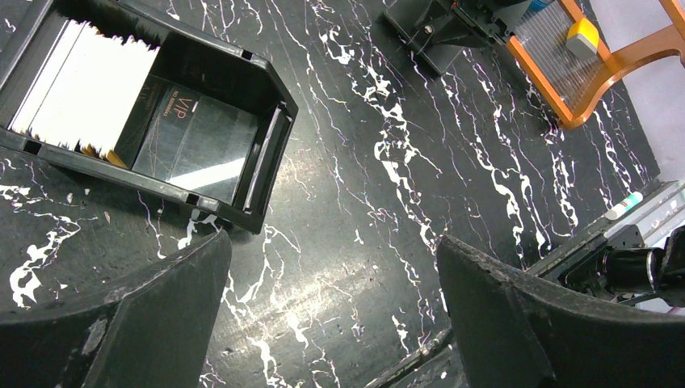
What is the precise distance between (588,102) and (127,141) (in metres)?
0.574

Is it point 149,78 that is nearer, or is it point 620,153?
point 149,78

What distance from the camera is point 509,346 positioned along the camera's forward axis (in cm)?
8.7

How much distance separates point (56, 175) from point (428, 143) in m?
0.355

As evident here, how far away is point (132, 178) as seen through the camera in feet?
0.703

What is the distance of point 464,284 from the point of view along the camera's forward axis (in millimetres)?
116

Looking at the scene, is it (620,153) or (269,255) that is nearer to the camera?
(269,255)

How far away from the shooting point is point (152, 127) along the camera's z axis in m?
0.290

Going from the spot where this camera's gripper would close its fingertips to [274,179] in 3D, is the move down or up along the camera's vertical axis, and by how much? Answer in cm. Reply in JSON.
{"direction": "up", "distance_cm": 3.3}

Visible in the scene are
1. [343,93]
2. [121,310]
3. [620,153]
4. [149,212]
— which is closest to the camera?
[121,310]

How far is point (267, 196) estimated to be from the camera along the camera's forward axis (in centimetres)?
28.7

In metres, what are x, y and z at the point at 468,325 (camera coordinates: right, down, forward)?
(0.043, 0.042, 0.113)

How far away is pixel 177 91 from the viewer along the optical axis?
11.85 inches

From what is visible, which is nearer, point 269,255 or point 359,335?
point 269,255

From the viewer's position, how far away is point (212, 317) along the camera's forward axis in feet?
0.426

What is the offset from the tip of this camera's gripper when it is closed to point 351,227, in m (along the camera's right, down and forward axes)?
(0.018, 0.012, 0.202)

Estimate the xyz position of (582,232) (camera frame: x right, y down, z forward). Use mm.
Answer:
(352, 50, 493)

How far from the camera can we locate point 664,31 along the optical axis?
1.592ft

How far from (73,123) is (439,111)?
36.0 cm

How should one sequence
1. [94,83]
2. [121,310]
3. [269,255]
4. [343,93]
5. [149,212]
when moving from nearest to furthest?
[121,310] < [94,83] < [149,212] < [269,255] < [343,93]

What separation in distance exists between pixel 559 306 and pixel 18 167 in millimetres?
335

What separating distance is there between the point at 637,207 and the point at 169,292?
2.333 ft

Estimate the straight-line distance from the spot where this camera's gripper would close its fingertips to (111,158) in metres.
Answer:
0.178

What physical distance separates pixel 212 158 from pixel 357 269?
0.563 ft

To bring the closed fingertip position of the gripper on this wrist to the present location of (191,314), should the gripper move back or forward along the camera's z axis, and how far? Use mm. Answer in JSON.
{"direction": "back", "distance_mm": 39}

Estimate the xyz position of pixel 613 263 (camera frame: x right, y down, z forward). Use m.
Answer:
(0.379, 0.091, 0.471)

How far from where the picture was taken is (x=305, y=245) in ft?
1.080
